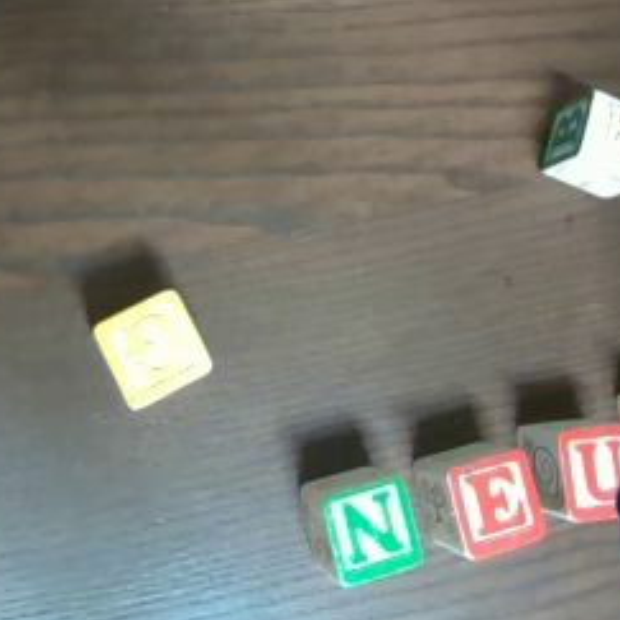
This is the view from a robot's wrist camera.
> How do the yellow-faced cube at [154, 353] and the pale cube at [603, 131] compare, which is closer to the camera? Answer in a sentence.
Between the yellow-faced cube at [154, 353] and the pale cube at [603, 131], the one that comes first in depth is the yellow-faced cube.
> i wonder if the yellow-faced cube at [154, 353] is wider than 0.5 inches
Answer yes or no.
yes
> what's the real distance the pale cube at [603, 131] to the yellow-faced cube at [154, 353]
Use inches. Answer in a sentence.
The estimated distance from the yellow-faced cube at [154, 353] to the pale cube at [603, 131] is 7.4 inches.
